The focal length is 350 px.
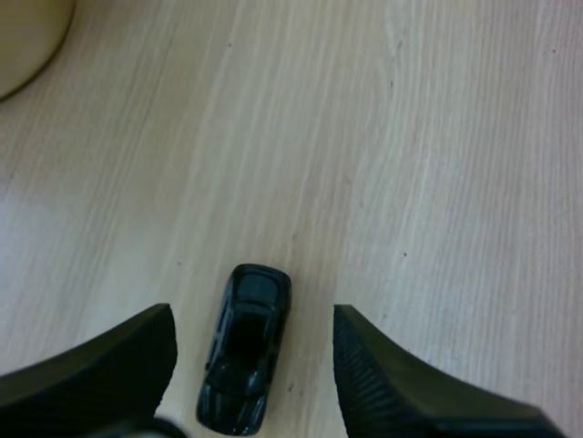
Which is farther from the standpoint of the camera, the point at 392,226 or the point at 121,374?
the point at 392,226

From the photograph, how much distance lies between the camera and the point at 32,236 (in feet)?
0.521

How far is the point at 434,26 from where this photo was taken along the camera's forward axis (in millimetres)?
188

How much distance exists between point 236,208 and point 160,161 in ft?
0.141

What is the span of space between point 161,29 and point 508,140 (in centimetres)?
18.7

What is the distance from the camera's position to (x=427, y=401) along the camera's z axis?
0.062m

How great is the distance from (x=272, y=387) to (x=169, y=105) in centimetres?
14.1

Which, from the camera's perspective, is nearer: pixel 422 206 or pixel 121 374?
pixel 121 374

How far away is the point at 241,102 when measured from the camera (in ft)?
0.573

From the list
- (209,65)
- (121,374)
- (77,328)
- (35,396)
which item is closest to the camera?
(35,396)

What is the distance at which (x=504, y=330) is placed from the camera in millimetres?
163

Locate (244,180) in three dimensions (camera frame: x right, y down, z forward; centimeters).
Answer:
(-2.3, -2.0, 16.8)

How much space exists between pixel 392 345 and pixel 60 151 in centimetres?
16.8

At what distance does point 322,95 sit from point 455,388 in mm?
147

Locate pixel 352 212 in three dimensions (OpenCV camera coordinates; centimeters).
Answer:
(2.8, -0.5, 16.9)

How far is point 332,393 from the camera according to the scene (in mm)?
155

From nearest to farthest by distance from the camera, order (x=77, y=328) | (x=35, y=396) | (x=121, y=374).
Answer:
(x=35, y=396) < (x=121, y=374) < (x=77, y=328)

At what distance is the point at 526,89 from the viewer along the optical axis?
7.27 inches

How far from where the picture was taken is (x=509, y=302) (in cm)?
16.6

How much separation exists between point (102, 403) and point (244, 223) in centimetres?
9.6

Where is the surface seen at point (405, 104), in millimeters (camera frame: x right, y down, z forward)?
(57, -60, 179)

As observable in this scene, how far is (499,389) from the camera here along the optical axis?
0.522 ft

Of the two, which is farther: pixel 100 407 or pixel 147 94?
pixel 147 94
